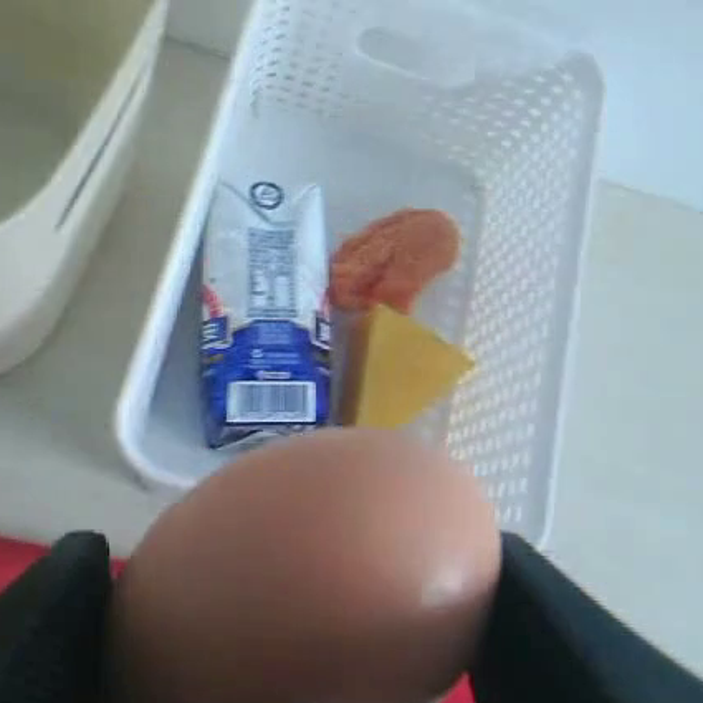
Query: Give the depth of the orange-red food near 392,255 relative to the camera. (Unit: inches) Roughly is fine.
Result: around 14 inches
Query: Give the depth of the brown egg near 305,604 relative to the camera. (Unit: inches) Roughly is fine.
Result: around 4 inches
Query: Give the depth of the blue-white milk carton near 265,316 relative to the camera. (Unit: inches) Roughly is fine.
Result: around 12 inches
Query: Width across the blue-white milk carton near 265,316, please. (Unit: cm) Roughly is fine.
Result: around 5 centimeters
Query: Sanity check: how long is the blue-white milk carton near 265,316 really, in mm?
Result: around 102 millimeters
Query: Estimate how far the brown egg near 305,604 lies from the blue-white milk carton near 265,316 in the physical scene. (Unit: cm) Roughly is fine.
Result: around 22 centimeters
